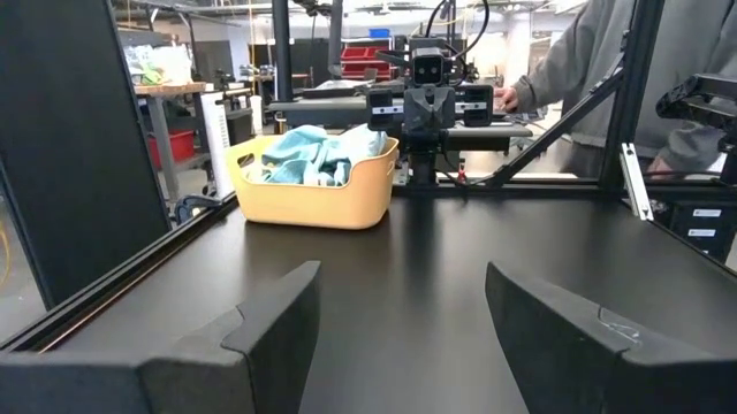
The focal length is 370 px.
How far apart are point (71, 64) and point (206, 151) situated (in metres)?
2.20

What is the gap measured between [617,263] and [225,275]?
51.0 centimetres

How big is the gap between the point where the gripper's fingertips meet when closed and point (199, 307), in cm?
37.6

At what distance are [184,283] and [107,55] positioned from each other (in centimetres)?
150.0

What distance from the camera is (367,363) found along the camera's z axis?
33.1 cm

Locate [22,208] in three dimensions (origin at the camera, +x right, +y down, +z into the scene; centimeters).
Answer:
(-122.1, -0.8, 129.0)

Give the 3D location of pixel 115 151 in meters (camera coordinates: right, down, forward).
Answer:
(-1.071, -0.250, 1.544)

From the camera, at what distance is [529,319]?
0.08 metres

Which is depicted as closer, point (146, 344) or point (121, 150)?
point (146, 344)

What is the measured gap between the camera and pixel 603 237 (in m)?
0.55

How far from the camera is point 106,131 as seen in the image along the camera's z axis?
1.50 meters

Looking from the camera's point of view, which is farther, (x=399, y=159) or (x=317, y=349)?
(x=399, y=159)

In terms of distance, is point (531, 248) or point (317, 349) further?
point (531, 248)

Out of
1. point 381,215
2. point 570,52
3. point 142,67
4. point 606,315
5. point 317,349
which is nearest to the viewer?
point 606,315

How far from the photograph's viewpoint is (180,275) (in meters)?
0.48

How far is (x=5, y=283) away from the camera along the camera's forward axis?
2089mm

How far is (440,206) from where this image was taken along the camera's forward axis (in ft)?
2.27

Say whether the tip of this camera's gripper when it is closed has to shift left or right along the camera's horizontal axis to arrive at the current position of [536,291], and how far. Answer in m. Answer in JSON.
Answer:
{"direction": "right", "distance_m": 0.026}

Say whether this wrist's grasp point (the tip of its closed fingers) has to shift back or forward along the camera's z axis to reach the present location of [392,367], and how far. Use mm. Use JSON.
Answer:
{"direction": "forward", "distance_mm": 216}

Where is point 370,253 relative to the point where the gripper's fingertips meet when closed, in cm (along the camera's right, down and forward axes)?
(-1.2, 4.1, 41.5)

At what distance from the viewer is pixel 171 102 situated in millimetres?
3376

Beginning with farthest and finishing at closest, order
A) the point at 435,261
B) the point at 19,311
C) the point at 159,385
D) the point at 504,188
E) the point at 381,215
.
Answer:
the point at 19,311
the point at 504,188
the point at 381,215
the point at 435,261
the point at 159,385

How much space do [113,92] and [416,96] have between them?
151.9 centimetres

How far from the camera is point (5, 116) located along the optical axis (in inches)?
48.29

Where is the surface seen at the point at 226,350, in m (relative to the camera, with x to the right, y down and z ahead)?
(-0.023, 0.022, 0.058)

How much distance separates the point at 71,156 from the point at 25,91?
25.2 cm

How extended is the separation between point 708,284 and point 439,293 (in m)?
0.32
